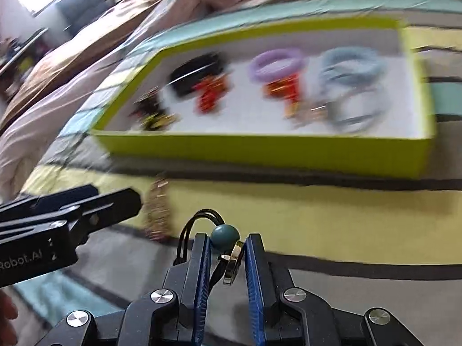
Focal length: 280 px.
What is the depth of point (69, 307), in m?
0.164
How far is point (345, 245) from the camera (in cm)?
12.8
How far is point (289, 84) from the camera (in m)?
0.190
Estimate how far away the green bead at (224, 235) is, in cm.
11.6
